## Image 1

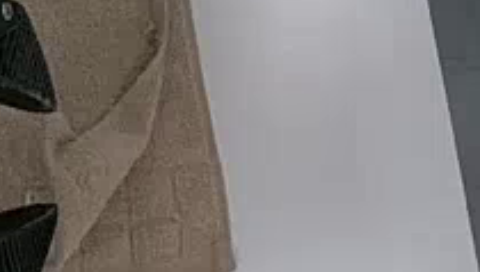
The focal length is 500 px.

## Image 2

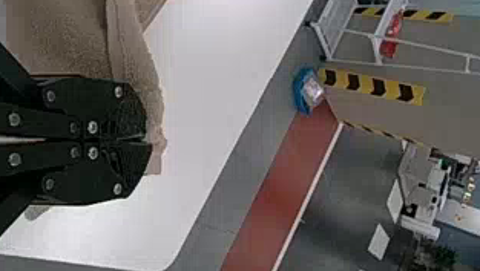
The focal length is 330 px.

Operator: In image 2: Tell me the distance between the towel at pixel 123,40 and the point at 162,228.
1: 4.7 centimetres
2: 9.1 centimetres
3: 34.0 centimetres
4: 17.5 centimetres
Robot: 3
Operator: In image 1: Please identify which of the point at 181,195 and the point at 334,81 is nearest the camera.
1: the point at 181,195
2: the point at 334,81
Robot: 1
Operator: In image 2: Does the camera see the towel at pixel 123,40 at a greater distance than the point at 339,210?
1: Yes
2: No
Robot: 2
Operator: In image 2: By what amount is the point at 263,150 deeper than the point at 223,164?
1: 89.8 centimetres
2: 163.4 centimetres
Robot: 2
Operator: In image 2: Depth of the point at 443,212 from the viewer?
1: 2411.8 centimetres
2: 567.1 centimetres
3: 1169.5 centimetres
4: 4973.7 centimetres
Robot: 3
